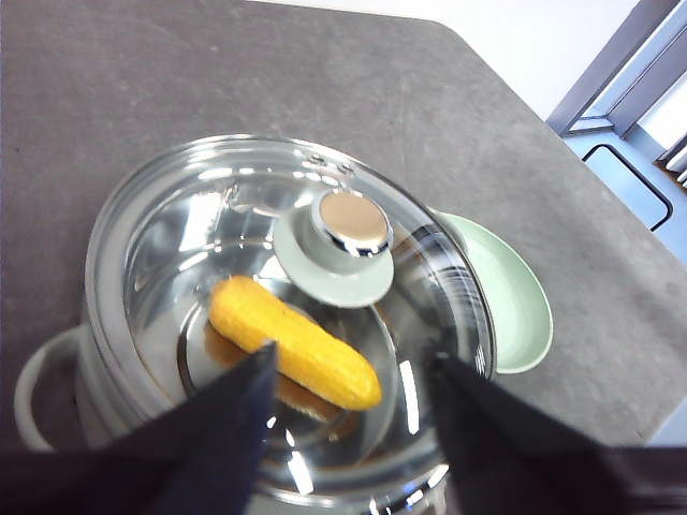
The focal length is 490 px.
Input: Exercise: find the lateral displacement from the fingertips to the yellow corn.
Output: left by 3.7 cm
Input: Whether the lid is to the gripper's right.
Output: no
Input: Given the gripper's current pointing direction, how far ahead of the fingertips is the lid?
Output: 11.9 cm
